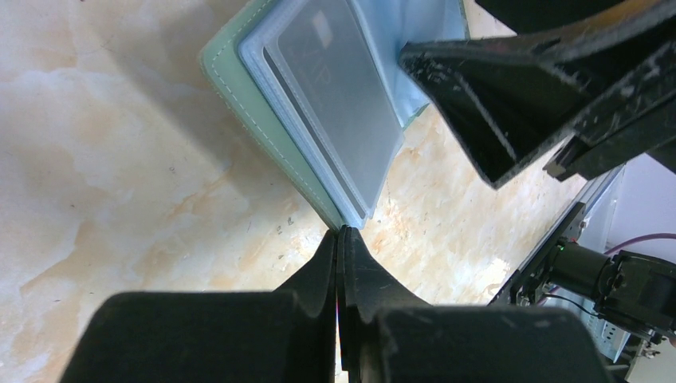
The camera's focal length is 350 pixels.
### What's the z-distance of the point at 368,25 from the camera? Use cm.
The depth is 14.9cm.

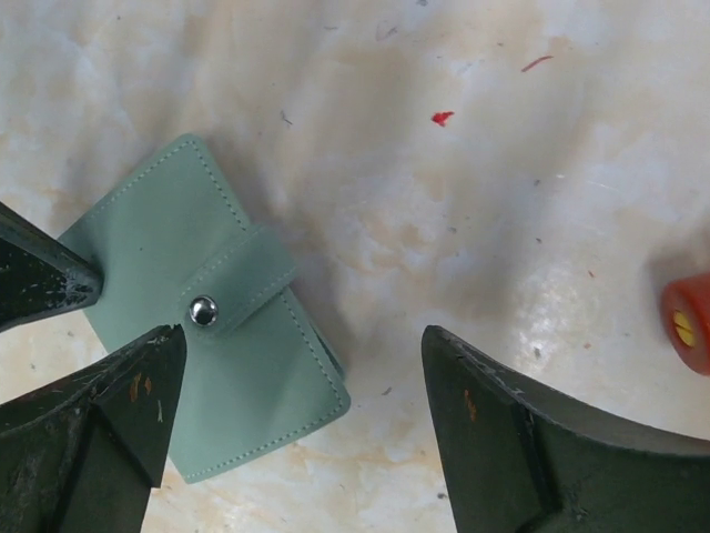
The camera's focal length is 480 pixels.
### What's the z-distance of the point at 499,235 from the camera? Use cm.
The depth is 15.8cm.

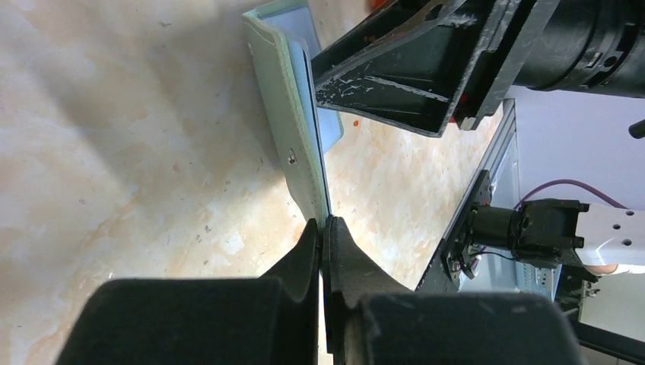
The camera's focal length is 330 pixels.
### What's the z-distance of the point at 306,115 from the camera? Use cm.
The depth is 12.1cm.

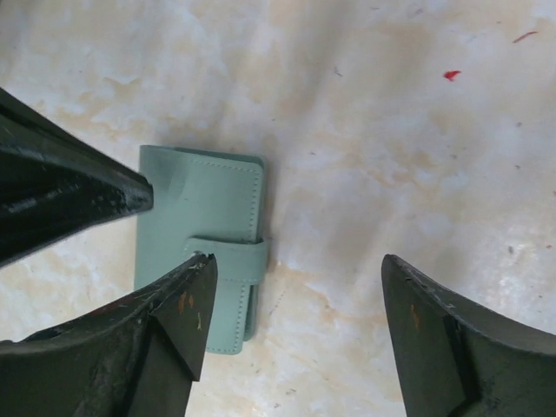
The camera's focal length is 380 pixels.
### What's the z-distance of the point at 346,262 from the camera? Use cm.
The depth is 18.9cm.

